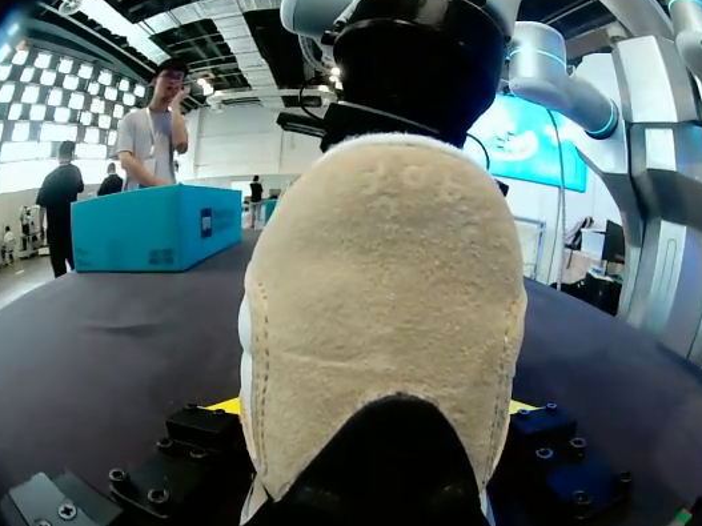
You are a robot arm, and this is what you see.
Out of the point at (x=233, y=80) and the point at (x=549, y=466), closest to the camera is the point at (x=549, y=466).
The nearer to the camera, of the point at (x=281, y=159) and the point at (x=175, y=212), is the point at (x=175, y=212).
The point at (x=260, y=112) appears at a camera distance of 20 feet.
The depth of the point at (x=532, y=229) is 9 feet.
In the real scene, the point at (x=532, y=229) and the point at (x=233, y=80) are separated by 22 feet, point to point.
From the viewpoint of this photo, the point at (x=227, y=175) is 20 feet away.
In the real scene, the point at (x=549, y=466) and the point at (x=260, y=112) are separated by 24 feet, point to point.
